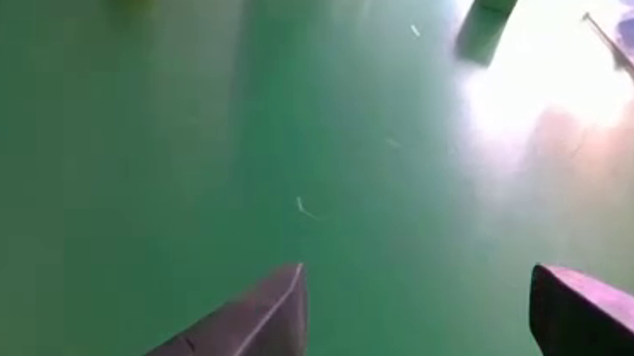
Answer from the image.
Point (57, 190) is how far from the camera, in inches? 10.7
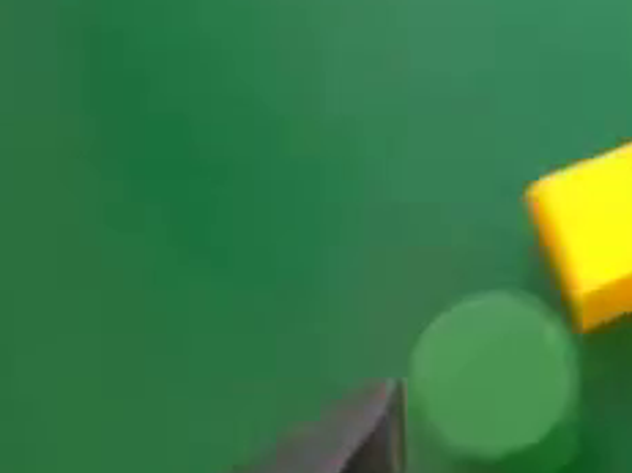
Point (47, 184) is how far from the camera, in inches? 11.0
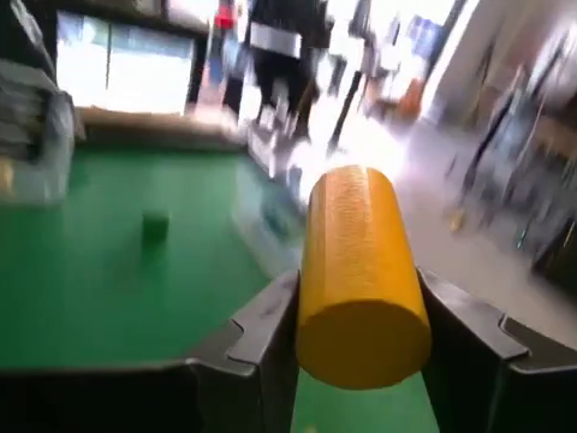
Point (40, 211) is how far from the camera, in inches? 20.0
